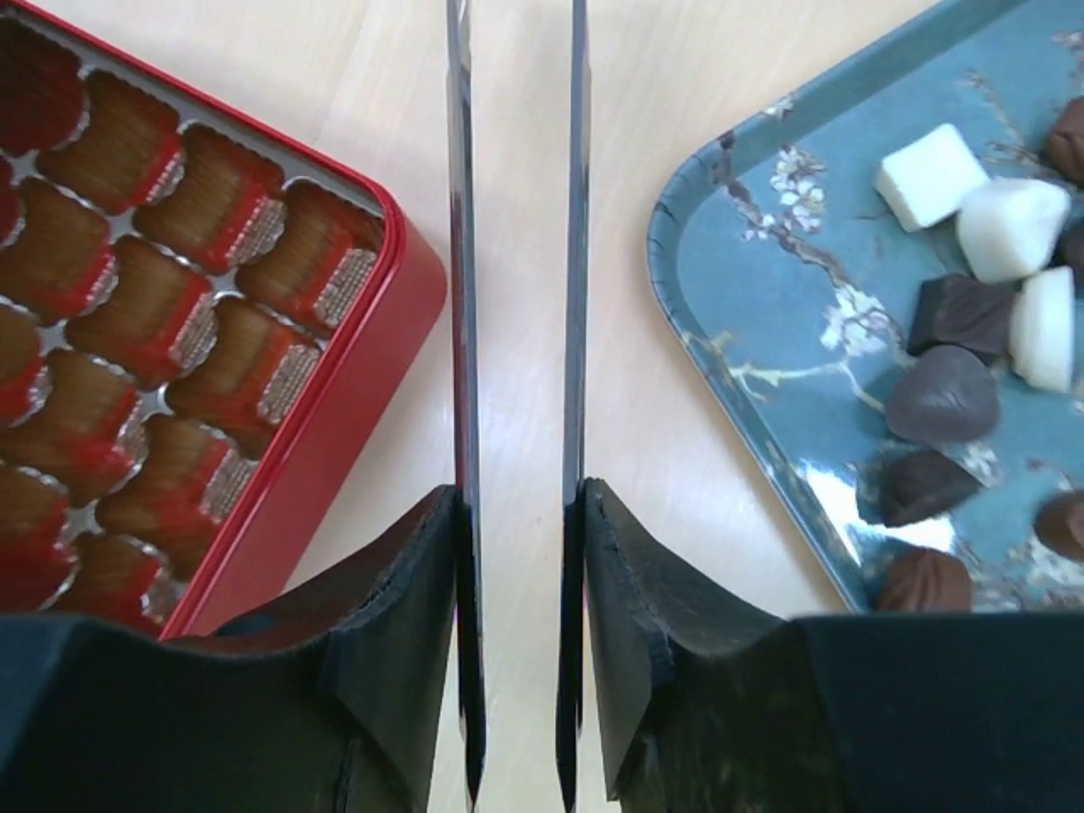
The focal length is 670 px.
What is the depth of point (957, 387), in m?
0.203
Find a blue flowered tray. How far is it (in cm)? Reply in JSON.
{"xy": [788, 275], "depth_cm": 23.6}
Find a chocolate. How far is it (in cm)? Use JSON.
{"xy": [945, 402], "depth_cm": 20.2}
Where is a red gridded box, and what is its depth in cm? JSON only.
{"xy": [370, 348], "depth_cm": 21.2}
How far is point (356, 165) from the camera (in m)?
0.267
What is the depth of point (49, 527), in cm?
23.6
